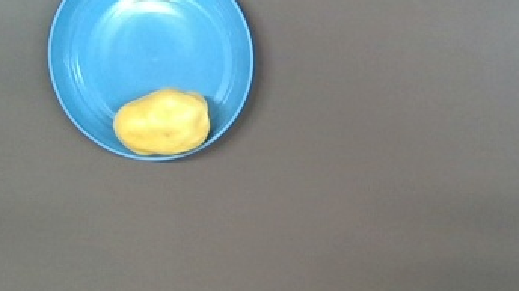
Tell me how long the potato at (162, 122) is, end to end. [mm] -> 90 millimeters
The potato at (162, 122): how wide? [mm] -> 61 millimeters
